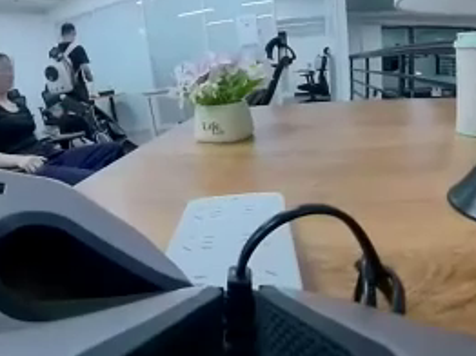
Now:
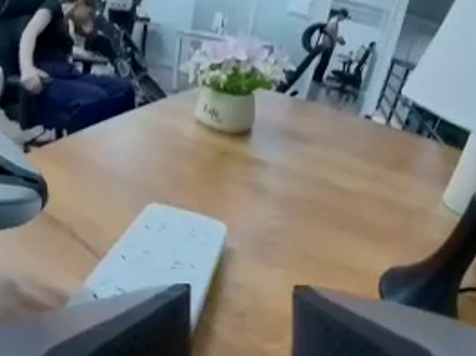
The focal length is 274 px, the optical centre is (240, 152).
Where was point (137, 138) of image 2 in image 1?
[147, 170]
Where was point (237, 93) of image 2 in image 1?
[230, 102]
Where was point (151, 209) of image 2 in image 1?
[195, 204]
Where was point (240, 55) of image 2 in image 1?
[224, 61]
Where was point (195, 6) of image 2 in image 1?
[152, 67]
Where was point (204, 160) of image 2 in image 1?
[222, 166]
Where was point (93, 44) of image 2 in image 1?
[67, 127]
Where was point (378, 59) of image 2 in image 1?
[336, 60]
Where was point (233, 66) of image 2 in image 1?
[220, 74]
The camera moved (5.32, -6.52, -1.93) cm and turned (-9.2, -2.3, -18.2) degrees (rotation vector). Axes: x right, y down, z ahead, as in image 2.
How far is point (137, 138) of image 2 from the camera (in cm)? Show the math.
Match in image 1: (147, 170)
Lens distortion: small
With the camera's turn undone = (147, 170) rotated by (9.2, 2.3, 18.2) degrees = (164, 98)
Disparity in y = 98 - 138 = -40 px
Pixels from centre = 98 - 152 = -54 px
Depth = (focal length * move down - pixels from centre * move ahead) / disparity = (274 * (-6.52) - (-54) * (-1.93)) / (-40) = (-1786.48 - 104.22) / (-40) = -1890.7 / (-40) = 47.3 cm
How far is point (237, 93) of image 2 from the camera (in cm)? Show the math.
Match in image 1: (230, 102)
Lens distortion: small
With the camera's turn undone = (230, 102) rotated by (9.2, 2.3, 18.2) degrees = (265, 57)
Disparity in y = 57 - 93 = -36 px
Pixels from centre = 57 - 152 = -95 px
Depth = (focal length * move down - pixels from centre * move ahead) / disparity = (274 * (-6.52) - (-95) * (-1.93)) / (-36) = (-1786.48 - 183.35) / (-36) = -1969.83 / (-36) = 54.7 cm
